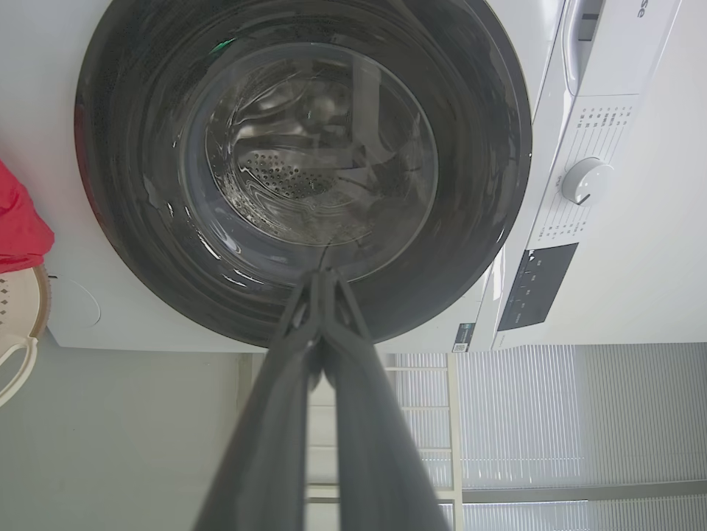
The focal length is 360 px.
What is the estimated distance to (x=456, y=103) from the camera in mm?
362

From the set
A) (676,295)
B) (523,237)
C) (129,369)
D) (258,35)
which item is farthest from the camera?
(129,369)

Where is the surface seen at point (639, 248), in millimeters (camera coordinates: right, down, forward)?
(430, -26, 553)

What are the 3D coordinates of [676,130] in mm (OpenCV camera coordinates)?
(397, -166, 442)

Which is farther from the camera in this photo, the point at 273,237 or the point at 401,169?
the point at 273,237

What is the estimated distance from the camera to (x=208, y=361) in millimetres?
1316

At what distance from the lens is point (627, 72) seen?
15.14 inches

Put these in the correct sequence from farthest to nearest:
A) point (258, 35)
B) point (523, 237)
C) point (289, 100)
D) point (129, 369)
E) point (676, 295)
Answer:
point (129, 369)
point (676, 295)
point (523, 237)
point (289, 100)
point (258, 35)

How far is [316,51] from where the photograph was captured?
36.9cm

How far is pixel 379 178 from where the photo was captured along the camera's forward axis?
0.458 meters

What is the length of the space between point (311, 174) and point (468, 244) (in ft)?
0.712

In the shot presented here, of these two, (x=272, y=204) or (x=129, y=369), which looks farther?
(x=129, y=369)

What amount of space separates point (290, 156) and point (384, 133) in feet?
0.400

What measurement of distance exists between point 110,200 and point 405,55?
0.355 m

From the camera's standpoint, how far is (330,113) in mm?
421

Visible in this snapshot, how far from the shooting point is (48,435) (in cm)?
60.6

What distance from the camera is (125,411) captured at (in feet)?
2.747

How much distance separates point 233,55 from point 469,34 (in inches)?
9.00

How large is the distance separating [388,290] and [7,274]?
48.1 centimetres

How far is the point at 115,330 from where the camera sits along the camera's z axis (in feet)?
1.876

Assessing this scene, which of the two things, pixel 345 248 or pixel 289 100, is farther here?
pixel 345 248

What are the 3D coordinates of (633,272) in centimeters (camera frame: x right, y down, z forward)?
(44.5, 1.1, 58.5)

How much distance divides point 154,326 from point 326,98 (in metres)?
0.439
